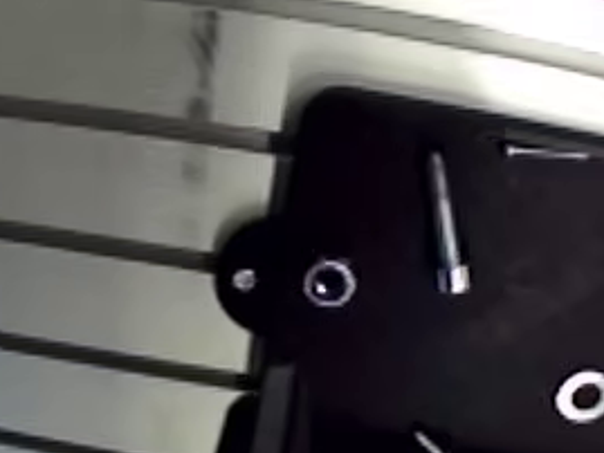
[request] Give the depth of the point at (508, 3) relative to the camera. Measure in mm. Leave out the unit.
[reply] 287
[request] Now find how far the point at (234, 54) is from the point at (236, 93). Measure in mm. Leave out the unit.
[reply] 14
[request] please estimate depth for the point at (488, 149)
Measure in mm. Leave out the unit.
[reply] 301
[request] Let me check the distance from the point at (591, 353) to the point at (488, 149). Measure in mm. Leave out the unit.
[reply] 95
